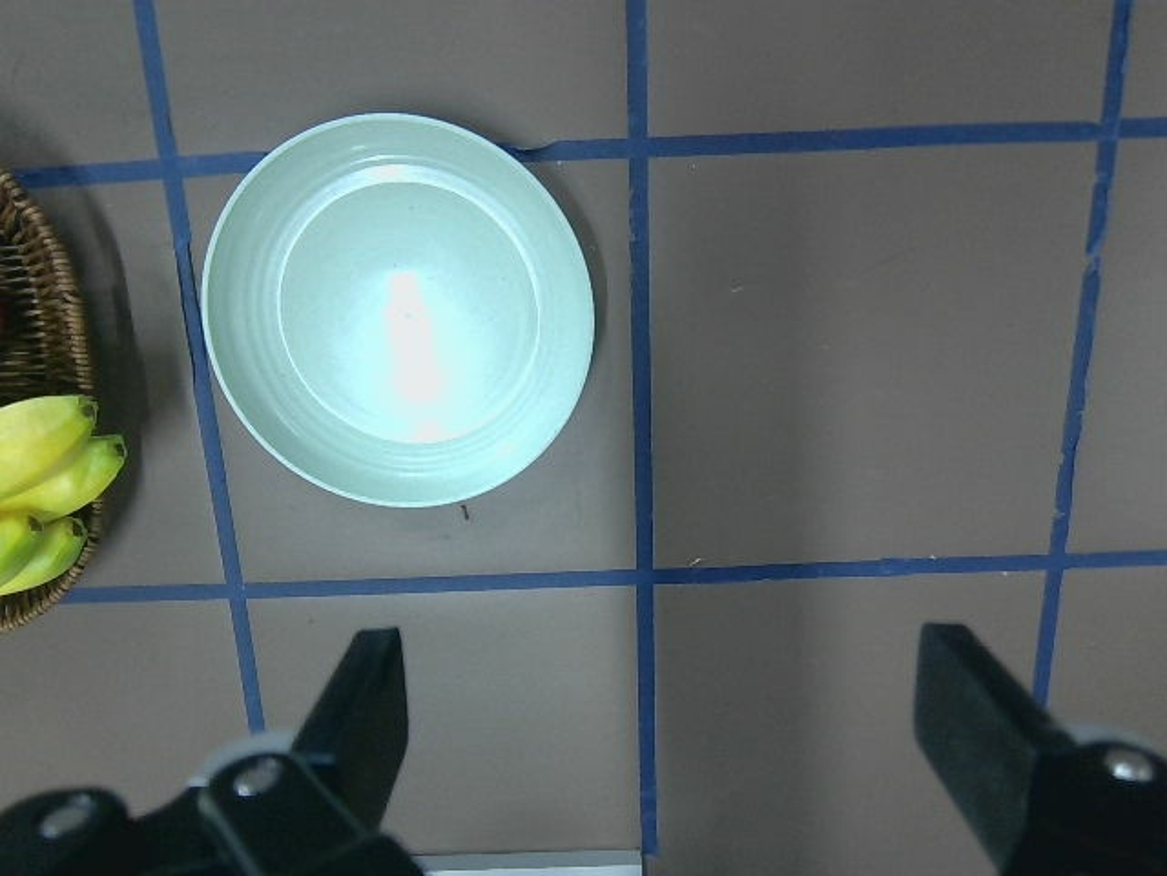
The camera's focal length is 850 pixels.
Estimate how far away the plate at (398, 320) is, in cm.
41.8
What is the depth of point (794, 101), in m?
0.426
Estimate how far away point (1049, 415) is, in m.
0.470
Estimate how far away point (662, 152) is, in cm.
43.2
